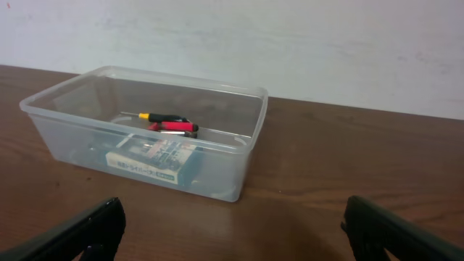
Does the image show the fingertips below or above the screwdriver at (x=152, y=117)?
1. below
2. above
1. below

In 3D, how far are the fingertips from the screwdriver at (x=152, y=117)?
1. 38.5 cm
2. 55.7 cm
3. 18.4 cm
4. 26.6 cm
1. 38.5 cm

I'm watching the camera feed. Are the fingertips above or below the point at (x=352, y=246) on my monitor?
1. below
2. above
2. above

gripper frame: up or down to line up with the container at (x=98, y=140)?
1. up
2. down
2. down

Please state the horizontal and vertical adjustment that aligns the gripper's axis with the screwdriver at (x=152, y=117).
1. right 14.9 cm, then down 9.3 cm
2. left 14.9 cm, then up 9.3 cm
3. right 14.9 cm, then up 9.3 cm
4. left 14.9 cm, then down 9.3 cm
4. left 14.9 cm, then down 9.3 cm

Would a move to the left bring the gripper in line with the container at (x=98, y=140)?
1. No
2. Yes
2. Yes

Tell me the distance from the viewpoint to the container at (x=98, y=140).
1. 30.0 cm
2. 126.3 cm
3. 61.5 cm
1. 30.0 cm

